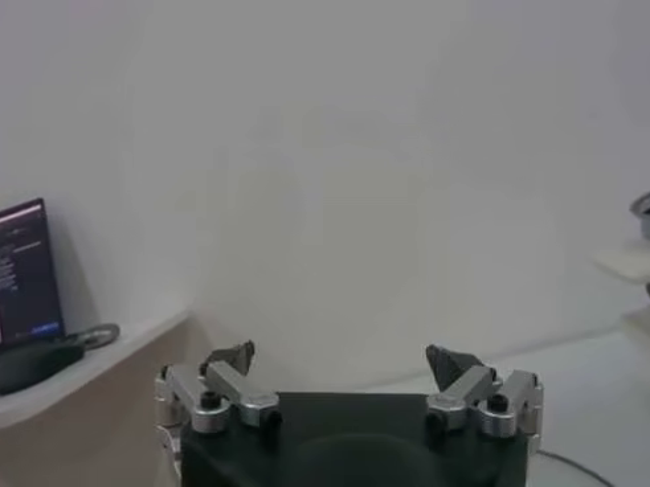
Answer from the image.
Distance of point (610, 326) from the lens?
611 mm.
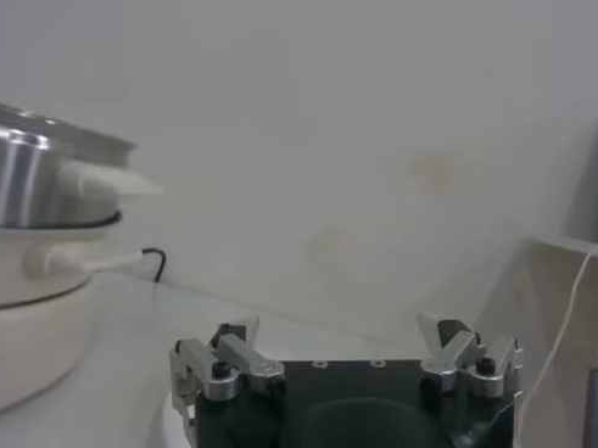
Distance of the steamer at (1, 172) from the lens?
263 mm.
